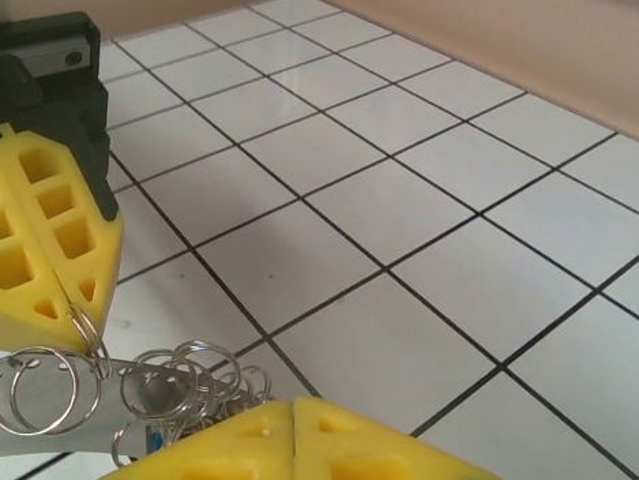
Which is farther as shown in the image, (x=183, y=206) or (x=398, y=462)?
(x=183, y=206)

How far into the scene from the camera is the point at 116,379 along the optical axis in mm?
147

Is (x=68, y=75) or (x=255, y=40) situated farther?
(x=255, y=40)

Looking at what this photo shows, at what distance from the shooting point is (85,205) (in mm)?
152

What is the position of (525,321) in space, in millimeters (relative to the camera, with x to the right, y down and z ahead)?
(131, 52, 353)

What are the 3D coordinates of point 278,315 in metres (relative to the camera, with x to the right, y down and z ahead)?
(-0.027, 0.049, 0.350)

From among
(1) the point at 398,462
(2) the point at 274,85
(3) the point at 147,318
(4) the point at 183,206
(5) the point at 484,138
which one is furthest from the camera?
(2) the point at 274,85

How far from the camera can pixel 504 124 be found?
1.738 ft

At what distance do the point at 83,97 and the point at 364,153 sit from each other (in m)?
0.325

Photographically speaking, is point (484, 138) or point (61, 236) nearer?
point (61, 236)

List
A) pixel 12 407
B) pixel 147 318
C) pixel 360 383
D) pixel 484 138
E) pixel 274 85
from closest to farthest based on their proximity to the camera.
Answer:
1. pixel 12 407
2. pixel 360 383
3. pixel 147 318
4. pixel 484 138
5. pixel 274 85

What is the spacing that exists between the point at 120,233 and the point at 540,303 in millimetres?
294

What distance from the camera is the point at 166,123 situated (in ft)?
1.715

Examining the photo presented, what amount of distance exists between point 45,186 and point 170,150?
1.149 ft

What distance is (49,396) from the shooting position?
0.137 metres

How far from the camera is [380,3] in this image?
74.4 centimetres

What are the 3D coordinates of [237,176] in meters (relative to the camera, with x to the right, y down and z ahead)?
(-0.071, -0.055, 0.460)

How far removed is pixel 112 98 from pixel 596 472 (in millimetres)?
526

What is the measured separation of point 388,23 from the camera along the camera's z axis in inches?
28.47

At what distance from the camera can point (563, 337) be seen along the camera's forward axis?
1.127ft

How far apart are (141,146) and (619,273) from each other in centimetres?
40.4

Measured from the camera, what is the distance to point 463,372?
32.3cm

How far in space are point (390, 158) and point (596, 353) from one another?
0.752 ft
